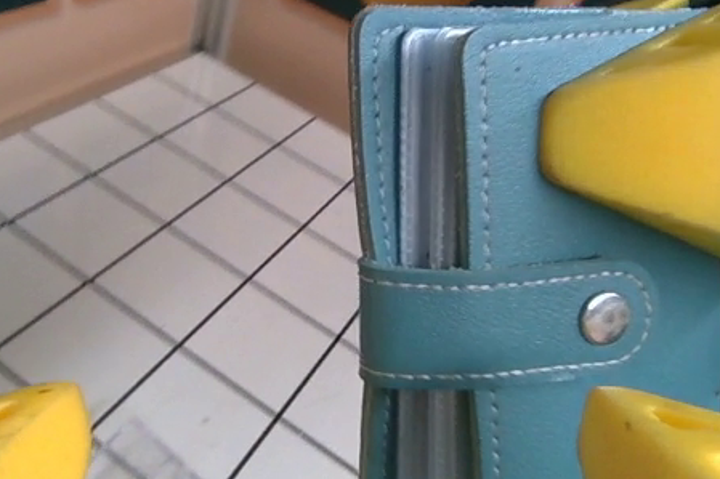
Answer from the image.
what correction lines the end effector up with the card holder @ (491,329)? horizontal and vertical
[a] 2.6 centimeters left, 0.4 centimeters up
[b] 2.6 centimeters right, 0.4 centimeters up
[b] 2.6 centimeters right, 0.4 centimeters up
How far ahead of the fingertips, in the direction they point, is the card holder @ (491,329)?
1.5 centimeters
